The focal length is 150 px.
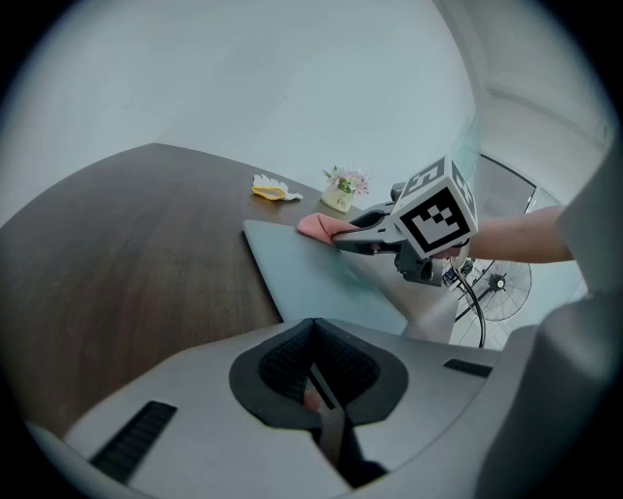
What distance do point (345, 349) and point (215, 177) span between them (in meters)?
0.409

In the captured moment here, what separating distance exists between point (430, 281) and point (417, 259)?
0.226 ft

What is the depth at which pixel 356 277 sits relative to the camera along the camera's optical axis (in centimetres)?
21.2

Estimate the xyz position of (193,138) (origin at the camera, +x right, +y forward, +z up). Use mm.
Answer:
(-460, 389, 422)

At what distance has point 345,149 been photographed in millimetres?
682

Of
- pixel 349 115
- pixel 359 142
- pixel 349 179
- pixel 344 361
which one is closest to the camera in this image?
pixel 344 361

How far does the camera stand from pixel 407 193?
0.132 m

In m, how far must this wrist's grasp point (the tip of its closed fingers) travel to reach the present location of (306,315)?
0.031

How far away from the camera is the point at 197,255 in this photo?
0.422ft

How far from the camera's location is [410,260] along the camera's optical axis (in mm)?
168

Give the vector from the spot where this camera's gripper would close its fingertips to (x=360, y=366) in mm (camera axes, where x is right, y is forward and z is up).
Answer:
(16, -49, -6)

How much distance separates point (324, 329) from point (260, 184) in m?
0.396

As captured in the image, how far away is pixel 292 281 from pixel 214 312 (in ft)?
0.260

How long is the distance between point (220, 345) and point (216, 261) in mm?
99

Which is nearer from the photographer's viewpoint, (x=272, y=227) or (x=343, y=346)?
(x=343, y=346)

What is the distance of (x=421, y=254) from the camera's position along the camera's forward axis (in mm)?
141

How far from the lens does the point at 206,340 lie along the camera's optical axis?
0.081 meters

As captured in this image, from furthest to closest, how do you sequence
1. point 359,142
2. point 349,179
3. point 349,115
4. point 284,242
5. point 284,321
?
1. point 359,142
2. point 349,115
3. point 349,179
4. point 284,242
5. point 284,321

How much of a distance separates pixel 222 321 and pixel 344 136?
0.853 metres

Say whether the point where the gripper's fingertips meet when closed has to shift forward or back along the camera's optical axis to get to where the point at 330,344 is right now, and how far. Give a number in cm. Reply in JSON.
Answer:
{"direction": "back", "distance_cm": 2.5}

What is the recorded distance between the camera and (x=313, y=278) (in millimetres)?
167

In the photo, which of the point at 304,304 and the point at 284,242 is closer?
the point at 304,304

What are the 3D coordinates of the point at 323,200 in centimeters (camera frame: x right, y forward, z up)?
(4.1, 58.6, 20.1)

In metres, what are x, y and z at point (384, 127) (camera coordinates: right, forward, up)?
(0.417, 0.666, 0.715)

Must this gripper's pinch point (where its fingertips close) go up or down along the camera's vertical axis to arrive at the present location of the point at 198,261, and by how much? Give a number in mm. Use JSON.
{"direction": "up", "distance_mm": 41}

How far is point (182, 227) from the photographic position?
5.66 inches

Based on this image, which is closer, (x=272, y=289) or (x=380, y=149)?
(x=272, y=289)
